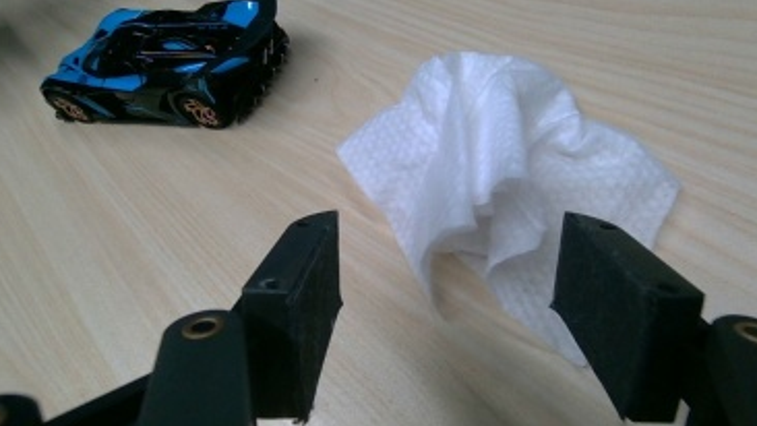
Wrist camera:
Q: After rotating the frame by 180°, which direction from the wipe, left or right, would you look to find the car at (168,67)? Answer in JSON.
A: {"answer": "right"}
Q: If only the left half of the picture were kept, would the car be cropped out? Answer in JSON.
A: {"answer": "no"}
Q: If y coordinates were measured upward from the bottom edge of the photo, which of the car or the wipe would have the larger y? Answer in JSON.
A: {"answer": "the car"}
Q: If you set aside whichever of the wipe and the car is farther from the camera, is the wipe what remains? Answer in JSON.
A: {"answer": "yes"}
